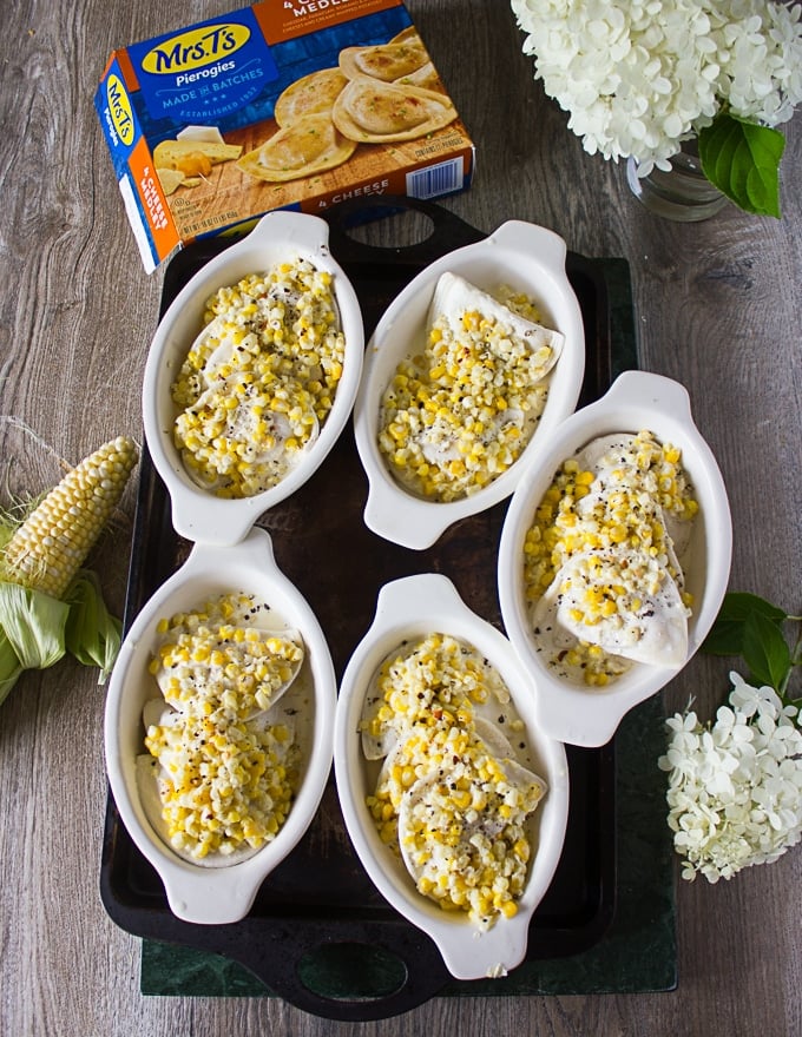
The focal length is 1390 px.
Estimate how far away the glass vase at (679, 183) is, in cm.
96.2
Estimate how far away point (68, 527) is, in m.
0.870
